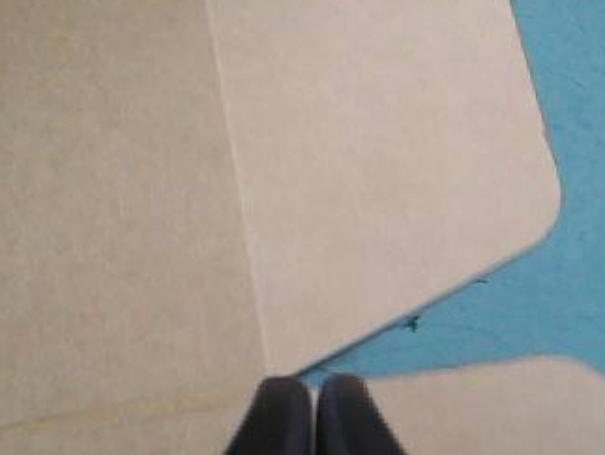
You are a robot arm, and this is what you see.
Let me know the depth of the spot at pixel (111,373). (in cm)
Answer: approx. 26.9 cm
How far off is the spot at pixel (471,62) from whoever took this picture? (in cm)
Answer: approx. 29.9 cm
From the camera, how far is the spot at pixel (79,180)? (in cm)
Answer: approx. 28.6 cm
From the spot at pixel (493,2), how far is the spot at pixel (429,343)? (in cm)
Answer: approx. 11.7 cm
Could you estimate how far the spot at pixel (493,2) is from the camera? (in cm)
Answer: approx. 30.7 cm
